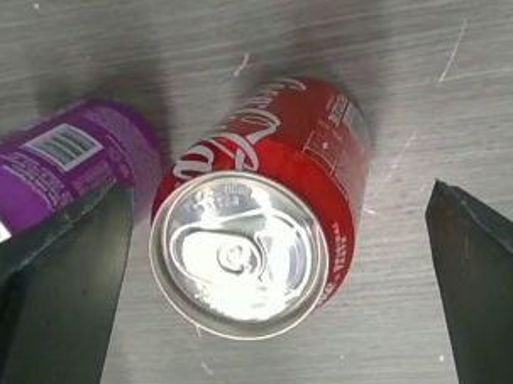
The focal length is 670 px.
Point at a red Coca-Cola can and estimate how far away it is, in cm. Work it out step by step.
Pixel: (256, 207)
Endpoints: (207, 138), (336, 288)
Size in pixels = sqrt((336 - 207)^2 + (288 - 138)^2) = 198 px
Real size: about 6.0 cm
Depth = focal length * real size / size in pixels = 670 * 6.0 / 198 = 20.3 cm
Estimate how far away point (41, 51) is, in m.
0.316
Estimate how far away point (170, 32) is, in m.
0.302
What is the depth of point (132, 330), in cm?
34.7
